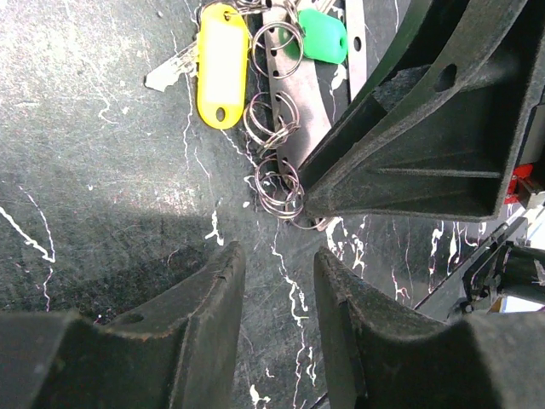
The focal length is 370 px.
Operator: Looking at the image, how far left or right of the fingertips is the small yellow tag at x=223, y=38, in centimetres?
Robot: 2.2cm to the left
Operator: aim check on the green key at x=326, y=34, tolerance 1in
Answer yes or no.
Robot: No
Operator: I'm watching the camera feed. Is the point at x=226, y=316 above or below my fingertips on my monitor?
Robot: Below
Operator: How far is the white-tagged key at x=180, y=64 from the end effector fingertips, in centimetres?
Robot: About 8.2cm
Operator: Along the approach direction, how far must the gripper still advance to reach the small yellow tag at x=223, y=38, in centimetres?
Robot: About 6.5cm
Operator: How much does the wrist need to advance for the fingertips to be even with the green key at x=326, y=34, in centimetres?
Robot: About 10.4cm
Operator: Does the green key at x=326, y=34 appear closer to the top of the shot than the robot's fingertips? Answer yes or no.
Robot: Yes
